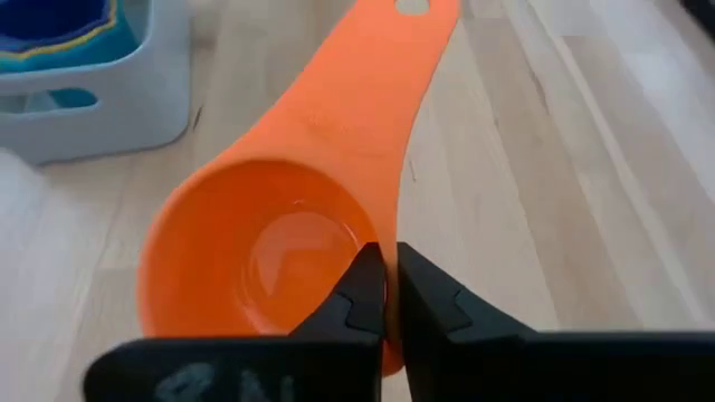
The direct distance between the surface at (298, 183) and the surface at (116, 313) works out to six inches.
The direct distance between the surface at (654, 78) and the surface at (381, 236) works out to fourteen inches.
The direct distance between the surface at (607, 104) and the surface at (460, 161) works out to six inches.
